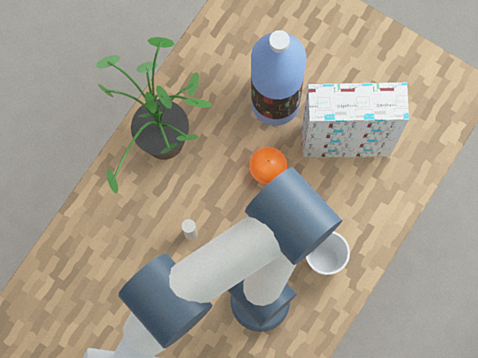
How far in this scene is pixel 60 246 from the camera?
178.4 centimetres

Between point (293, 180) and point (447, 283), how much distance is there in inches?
62.62

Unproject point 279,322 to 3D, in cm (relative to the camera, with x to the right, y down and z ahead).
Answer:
(6.9, 24.2, 171.6)

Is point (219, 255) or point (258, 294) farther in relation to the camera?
point (258, 294)

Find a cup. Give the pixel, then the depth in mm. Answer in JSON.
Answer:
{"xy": [329, 255], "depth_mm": 1769}

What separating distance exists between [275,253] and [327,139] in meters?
0.553

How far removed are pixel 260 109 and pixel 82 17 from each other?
1.220 meters

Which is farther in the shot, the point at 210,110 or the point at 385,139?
the point at 210,110

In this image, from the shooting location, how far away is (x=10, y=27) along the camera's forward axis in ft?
9.310

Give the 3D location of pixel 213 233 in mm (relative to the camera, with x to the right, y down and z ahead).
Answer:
(-45, 96, 1785)

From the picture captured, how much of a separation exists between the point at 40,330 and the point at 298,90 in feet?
1.979

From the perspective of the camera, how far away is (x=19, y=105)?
9.136ft

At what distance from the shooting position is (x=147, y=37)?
2824 mm

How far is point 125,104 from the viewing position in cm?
278.0

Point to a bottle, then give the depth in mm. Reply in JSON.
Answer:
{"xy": [277, 77], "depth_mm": 1593}

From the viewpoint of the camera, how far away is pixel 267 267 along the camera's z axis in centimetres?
132.9

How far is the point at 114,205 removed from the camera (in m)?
1.800

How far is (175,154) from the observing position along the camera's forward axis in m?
1.787

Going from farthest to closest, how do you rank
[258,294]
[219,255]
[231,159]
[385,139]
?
[231,159] → [385,139] → [258,294] → [219,255]
